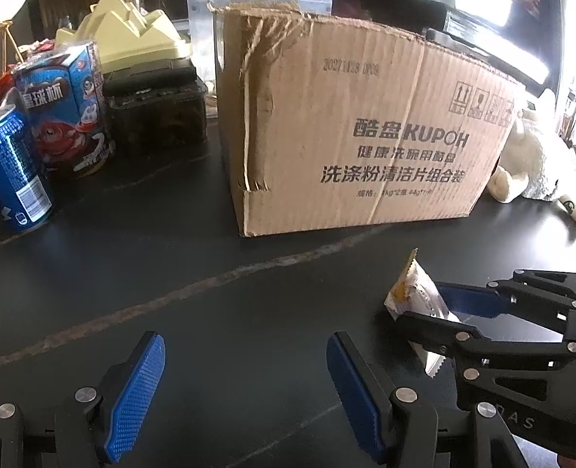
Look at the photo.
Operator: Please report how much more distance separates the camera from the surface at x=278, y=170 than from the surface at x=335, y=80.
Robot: About 3.4 centimetres
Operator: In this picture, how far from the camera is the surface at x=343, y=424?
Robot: About 13.7 centimetres
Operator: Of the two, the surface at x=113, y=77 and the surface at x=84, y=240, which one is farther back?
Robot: The surface at x=113, y=77
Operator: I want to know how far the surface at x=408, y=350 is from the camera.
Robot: About 17.2 centimetres
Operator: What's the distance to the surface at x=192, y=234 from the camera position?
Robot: About 21.9 centimetres
